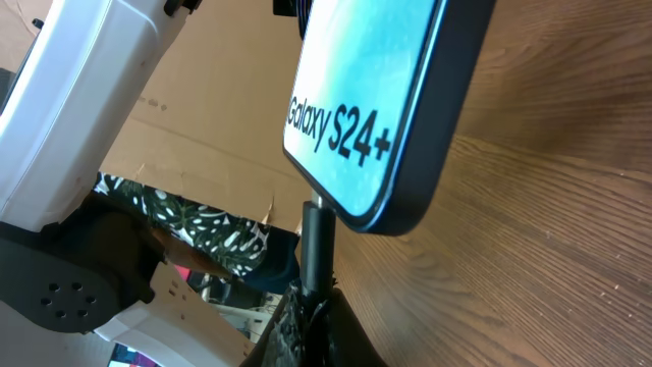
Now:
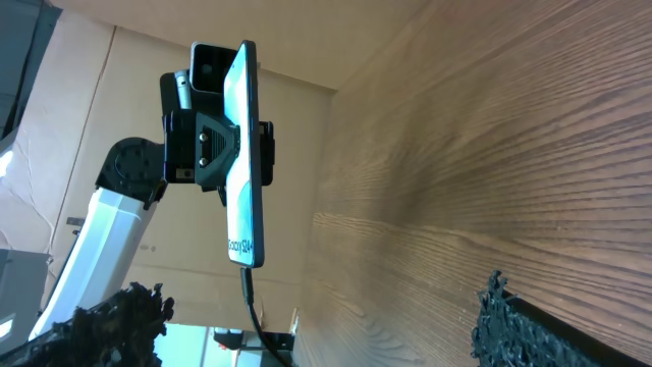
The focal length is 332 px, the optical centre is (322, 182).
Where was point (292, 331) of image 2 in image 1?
[299, 232]
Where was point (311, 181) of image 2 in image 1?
hidden
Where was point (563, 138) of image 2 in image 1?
out of view
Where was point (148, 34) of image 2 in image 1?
out of view
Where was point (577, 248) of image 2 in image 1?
out of view
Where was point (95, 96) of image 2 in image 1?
out of view
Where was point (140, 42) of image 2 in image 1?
out of view
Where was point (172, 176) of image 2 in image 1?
moved
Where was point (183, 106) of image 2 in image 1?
out of view
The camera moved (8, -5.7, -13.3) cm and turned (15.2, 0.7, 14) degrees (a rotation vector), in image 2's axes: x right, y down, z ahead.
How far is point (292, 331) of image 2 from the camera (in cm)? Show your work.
In image 1: (299, 232)
Lens distortion: small
With the camera's turn undone = (299, 232) rotated by (-15.2, -0.7, -14) degrees = (318, 332)
Disparity in x = 318 - 292 = 26 px
Pixels from centre = 318 - 322 = -4 px
Depth = (focal length · move right - pixels from centre · move ahead) / disparity = (332 · 8 - (-4) · (-13.3)) / 26 = (2656 - 53.2) / 26 = 2602.8 / 26 = 100.1 cm
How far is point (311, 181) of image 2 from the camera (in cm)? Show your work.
In image 1: hidden, so can't triangulate
Depth by eye ≈ 106.6 cm
